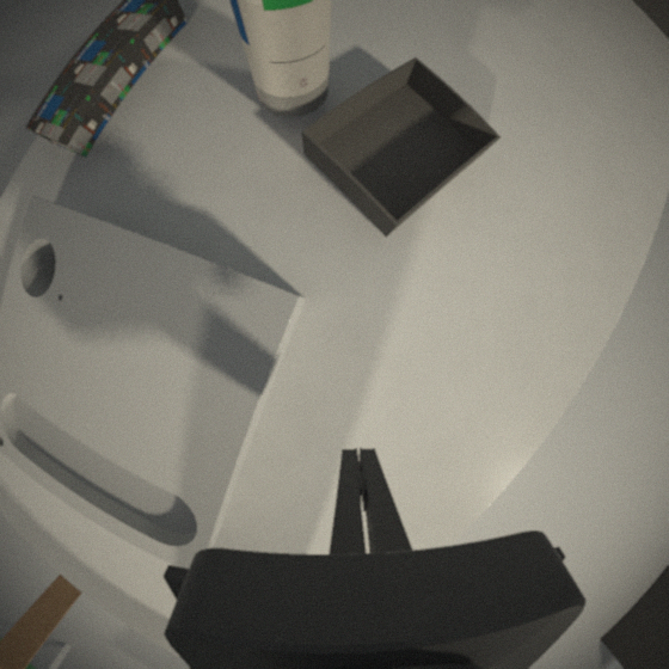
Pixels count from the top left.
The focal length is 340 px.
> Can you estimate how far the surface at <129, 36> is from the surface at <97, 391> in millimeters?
278 mm
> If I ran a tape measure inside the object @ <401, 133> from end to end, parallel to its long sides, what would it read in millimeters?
103 mm
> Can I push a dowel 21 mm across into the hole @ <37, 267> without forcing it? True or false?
true
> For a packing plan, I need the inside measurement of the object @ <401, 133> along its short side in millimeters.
81 mm
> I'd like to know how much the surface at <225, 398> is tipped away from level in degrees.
0 deg
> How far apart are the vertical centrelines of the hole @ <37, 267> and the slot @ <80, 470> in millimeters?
138 mm
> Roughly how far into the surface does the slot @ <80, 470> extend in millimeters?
15 mm
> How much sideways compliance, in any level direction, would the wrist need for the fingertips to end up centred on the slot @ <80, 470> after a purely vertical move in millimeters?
184 mm
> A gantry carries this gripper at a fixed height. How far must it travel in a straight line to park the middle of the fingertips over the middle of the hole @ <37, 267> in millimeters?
229 mm
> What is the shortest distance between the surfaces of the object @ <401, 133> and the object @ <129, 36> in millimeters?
181 mm
